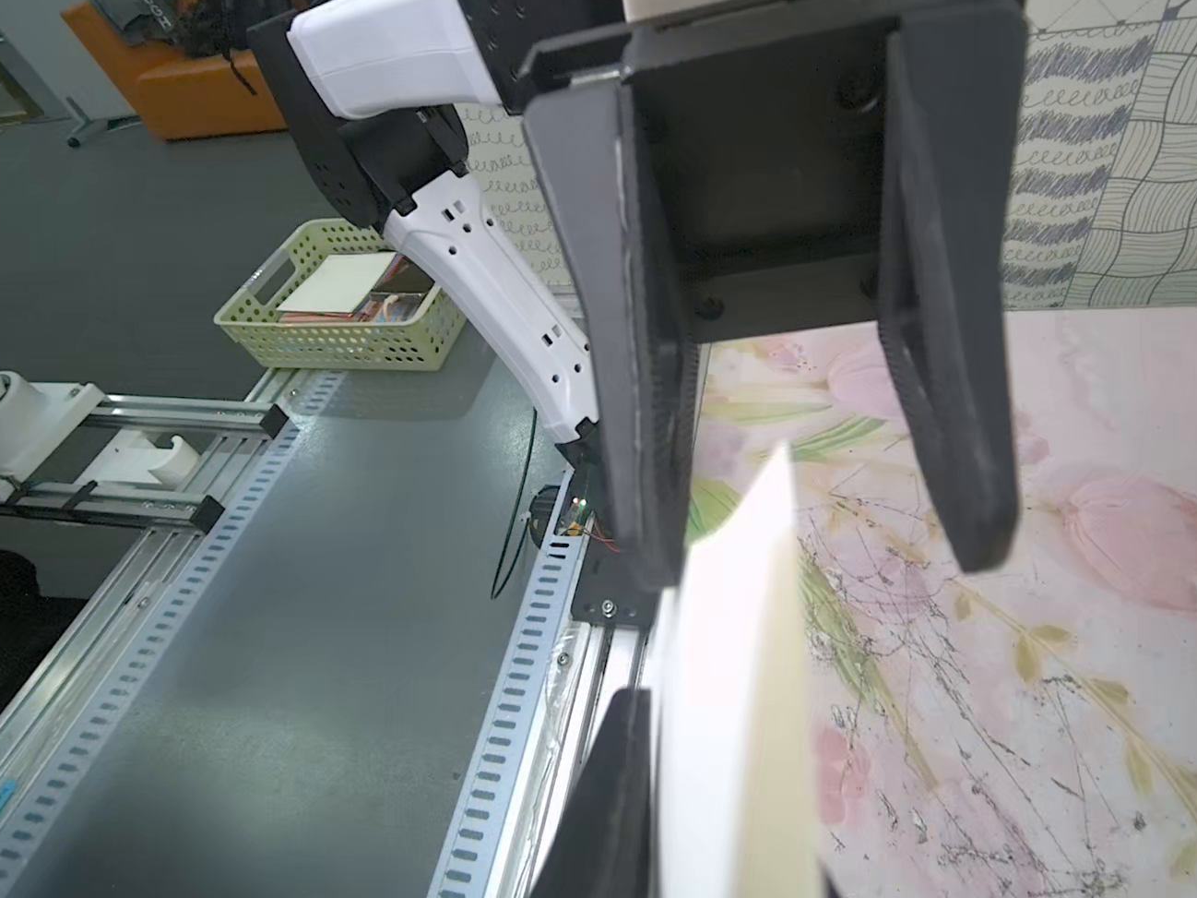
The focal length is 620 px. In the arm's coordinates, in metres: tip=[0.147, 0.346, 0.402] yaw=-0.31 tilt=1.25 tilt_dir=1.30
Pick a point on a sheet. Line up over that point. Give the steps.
Sheet: at (737, 682)
Where the gripper would land: (674, 714)
Gap right in the image ≈ 0.010 m
Gap up in the image ≈ -0.005 m, ignoring height (the point only appears above the landing spot because of the viewpoint)
Image right, in the arm's axes = (cos(yaw), sin(yaw)) = (cos(-0.31), sin(-0.31)) = (0.952, -0.305)
Image up, in the arm's axes = (-sin(yaw), cos(yaw)) = (0.305, 0.952)
Move = gap right × image right + gap up × image up = 0.010 × (0.952, -0.305) + (-0.005) × (0.305, 0.952) = (0.008, -0.008) m
New position = tip + move = (0.147, 0.346) + (0.008, -0.008) = (0.155, 0.338) m
Distance to move = √(0.008² + (-0.008)²) = 0.011 m
Lined up before moving (within 0.02 m)? 0.011 < 0.02, so yes
